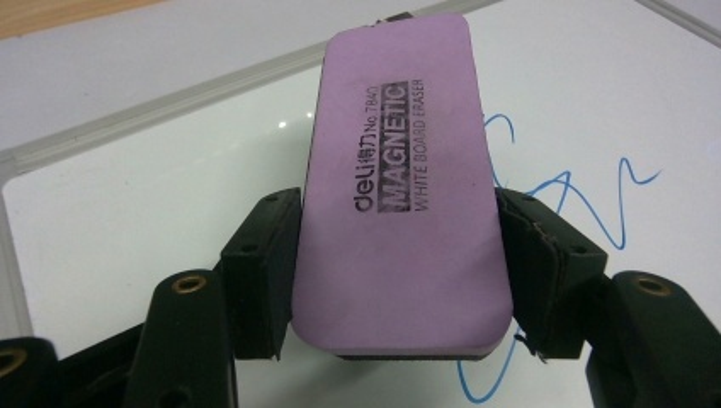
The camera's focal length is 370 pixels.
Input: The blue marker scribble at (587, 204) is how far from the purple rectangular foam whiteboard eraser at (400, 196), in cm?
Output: 13.7 cm.
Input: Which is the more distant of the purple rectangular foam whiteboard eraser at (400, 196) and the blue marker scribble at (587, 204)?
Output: The blue marker scribble.
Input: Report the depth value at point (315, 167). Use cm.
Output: 9.2 cm.
